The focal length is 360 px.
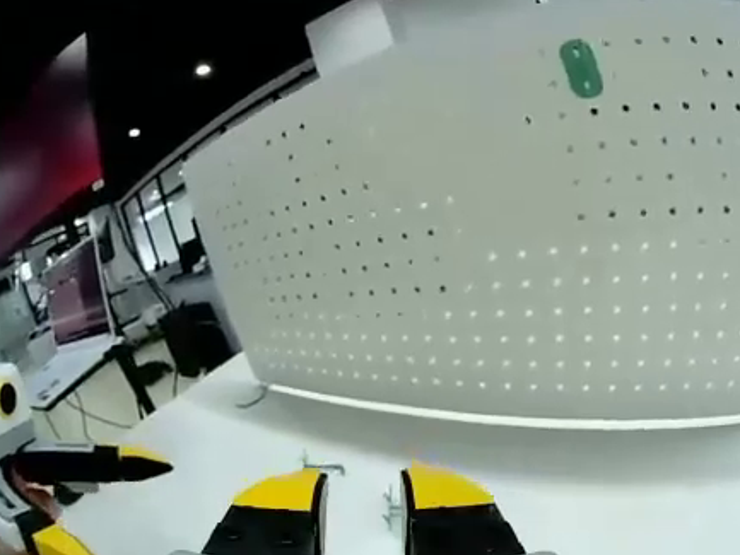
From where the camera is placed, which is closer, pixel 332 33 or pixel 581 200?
pixel 581 200

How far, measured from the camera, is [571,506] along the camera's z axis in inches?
8.26

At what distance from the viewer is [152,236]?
5645mm

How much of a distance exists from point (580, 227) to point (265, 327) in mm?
401

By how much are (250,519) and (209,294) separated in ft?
8.470

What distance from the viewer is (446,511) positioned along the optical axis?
0.250 feet

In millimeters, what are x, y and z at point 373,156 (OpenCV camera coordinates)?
(3, -108, 310)

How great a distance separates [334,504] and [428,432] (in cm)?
12.7

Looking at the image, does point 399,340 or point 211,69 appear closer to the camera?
point 399,340

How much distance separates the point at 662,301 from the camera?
218 mm

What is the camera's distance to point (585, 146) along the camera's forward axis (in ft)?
0.713

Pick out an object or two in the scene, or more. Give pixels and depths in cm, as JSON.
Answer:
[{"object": "white perforated mounting plate", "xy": [528, 222], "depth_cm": 26.2}]

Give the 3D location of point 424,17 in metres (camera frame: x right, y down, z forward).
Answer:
(0.433, -2.049, 2.277)

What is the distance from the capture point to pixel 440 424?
0.364 m

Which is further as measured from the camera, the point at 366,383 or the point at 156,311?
the point at 156,311

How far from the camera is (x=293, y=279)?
41.8 centimetres

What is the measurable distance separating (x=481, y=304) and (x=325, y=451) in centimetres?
23.2

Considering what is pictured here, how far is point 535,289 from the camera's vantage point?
0.907 ft
